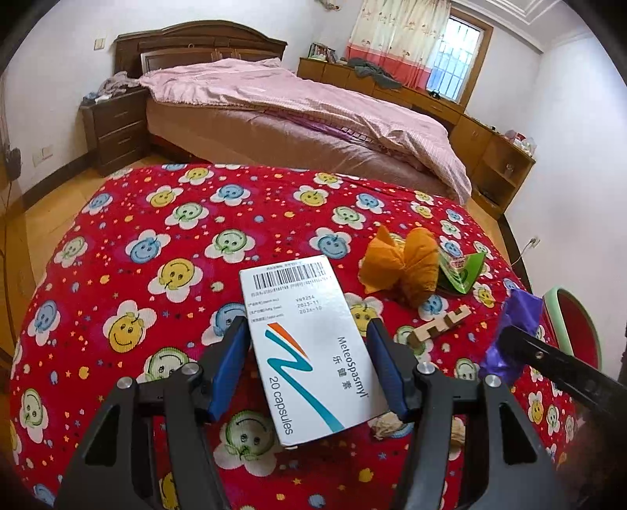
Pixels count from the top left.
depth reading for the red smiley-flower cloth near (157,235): 17.4cm
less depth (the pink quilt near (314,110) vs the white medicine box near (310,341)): The white medicine box
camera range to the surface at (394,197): 30.7cm
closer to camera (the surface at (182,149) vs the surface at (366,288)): The surface at (366,288)
